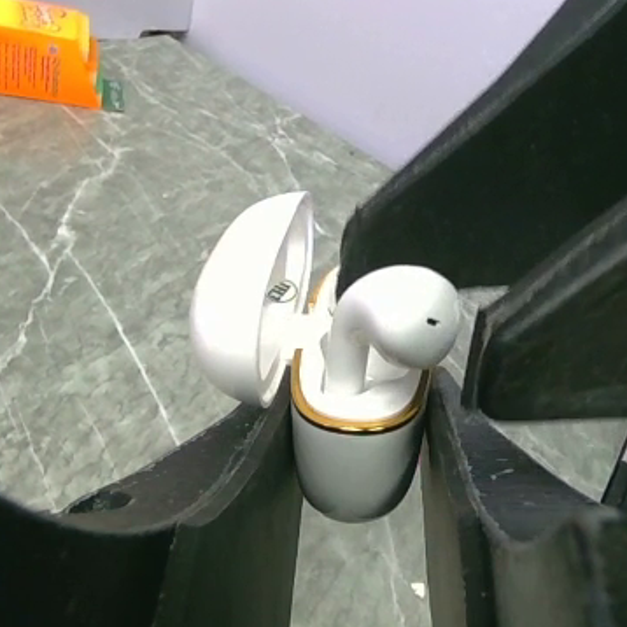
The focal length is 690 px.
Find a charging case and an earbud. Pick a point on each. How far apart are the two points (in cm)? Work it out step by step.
Charging case: at (260, 326), depth ≈ 10.4 cm
Earbud: at (400, 310), depth ≈ 9.5 cm
Offset in the image plane ≈ 2.1 cm
Depth offset = 10.4 - 9.5 = 0.9 cm
Straight-line distance = √(offset in the image plane² + depth offset²) = √(2.1² + 0.9²) = 2.3 cm
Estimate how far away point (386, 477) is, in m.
0.113
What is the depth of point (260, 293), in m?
0.105
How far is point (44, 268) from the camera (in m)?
0.480
